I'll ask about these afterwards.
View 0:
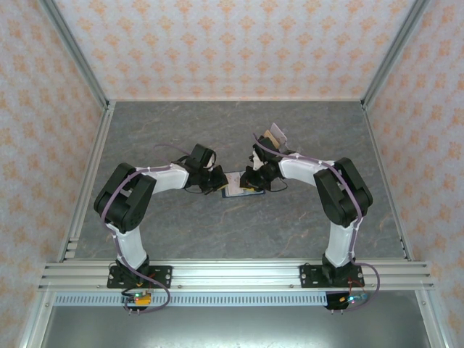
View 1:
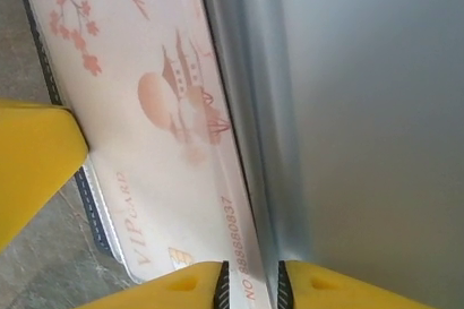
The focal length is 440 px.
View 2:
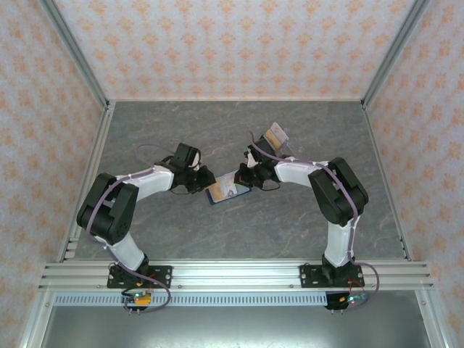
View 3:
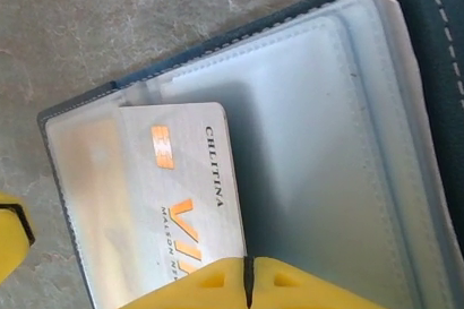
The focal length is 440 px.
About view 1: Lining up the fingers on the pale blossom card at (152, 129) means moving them 2.4 centimeters left and 2.4 centimeters up.
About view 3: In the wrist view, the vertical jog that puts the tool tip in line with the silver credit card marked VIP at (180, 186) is 0.9 centimeters up.
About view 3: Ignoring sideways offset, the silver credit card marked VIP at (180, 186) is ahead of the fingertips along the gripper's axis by 2.2 centimeters.
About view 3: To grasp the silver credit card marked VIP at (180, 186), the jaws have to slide left.
